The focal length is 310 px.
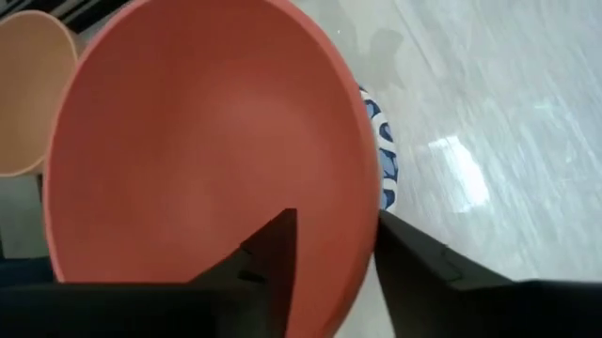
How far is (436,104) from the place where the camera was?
241mm

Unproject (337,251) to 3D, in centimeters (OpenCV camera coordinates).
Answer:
(1.4, 3.4, 12.8)

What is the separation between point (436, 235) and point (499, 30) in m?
0.17

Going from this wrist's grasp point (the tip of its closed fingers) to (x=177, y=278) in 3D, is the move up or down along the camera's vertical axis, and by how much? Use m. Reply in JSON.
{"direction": "down", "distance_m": 0.036}

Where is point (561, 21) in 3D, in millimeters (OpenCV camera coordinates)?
(188, -109, 222)

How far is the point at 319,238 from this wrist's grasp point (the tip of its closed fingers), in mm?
33

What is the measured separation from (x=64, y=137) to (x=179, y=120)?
5.1cm

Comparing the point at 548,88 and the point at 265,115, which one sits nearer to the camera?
the point at 265,115

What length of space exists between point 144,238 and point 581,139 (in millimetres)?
285

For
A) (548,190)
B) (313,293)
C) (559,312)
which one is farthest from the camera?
(548,190)

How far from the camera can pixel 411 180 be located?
24.0 centimetres

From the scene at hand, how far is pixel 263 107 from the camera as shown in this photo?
6.15 inches

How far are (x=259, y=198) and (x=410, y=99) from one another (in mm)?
157

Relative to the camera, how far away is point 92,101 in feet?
0.46

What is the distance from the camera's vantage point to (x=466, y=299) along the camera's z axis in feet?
0.17

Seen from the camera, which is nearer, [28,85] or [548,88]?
[548,88]

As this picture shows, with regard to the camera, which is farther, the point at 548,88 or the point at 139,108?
the point at 548,88

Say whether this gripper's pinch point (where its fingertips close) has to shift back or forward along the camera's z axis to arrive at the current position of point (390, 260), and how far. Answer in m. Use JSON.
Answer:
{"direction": "back", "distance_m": 0.024}

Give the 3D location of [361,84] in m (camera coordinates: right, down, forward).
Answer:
(0.050, -0.074, 0.262)

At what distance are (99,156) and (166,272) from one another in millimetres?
66

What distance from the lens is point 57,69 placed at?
0.33 meters

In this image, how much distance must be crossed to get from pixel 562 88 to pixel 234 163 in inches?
9.20

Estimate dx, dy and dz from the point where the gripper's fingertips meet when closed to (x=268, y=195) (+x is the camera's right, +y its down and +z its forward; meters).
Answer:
(-0.029, -0.005, 0.053)

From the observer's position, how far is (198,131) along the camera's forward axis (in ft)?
0.55

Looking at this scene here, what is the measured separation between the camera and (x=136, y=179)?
16.3cm

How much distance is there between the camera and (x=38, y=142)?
0.32 meters

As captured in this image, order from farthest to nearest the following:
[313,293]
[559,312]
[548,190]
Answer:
[548,190], [313,293], [559,312]
